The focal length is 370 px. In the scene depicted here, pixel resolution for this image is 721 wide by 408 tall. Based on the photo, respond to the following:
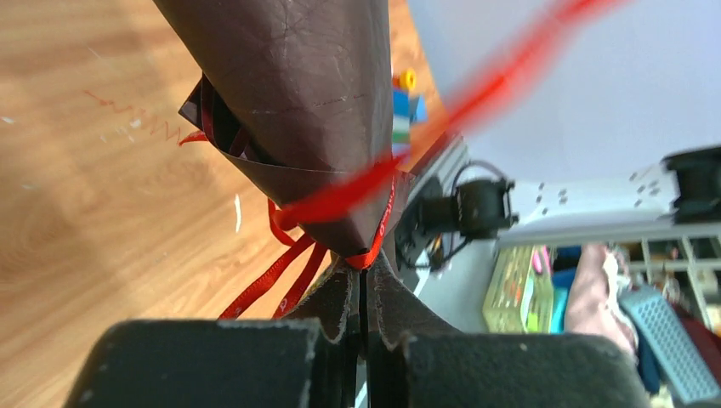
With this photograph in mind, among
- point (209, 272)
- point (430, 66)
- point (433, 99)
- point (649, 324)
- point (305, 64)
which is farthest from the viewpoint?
point (649, 324)

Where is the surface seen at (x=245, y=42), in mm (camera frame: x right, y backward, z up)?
(-24, -72, 33)

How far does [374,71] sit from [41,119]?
24.7 cm

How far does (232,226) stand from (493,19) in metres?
0.631

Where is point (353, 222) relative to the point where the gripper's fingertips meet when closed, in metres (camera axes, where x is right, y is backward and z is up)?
(-0.002, 0.051, 0.013)

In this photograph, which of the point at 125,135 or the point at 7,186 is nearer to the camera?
the point at 7,186

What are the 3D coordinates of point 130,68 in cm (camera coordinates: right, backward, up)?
(-17.8, -27.3, 10.4)

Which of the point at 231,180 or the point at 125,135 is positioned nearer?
the point at 125,135

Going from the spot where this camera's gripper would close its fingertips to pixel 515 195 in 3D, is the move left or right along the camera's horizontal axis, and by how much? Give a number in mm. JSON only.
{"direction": "right", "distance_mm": 204}

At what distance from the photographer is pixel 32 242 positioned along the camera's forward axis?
0.215m

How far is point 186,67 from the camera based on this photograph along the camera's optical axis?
1.015ft

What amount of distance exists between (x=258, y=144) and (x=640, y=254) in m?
5.528

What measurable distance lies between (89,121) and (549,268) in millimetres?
1077

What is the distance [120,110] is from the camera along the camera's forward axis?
0.263 metres

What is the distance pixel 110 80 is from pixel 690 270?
5.305 m

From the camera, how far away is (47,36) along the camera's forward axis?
234 mm

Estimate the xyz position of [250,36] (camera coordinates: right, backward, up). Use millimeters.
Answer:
(-23, -72, 34)

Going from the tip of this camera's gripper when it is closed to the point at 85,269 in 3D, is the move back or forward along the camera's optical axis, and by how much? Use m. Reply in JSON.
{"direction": "forward", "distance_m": 0.084}

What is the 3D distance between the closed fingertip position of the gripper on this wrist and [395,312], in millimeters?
69

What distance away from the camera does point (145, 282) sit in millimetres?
262

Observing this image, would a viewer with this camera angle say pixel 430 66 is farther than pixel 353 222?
Yes

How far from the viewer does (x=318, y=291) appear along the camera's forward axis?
0.094 meters

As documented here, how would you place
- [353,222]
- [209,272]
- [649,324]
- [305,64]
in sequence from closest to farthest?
[305,64] → [353,222] → [209,272] → [649,324]

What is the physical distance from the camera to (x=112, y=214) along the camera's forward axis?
0.250 meters

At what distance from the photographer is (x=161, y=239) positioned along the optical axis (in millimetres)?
275

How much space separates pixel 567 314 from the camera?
0.949 metres

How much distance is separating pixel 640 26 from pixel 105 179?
776mm
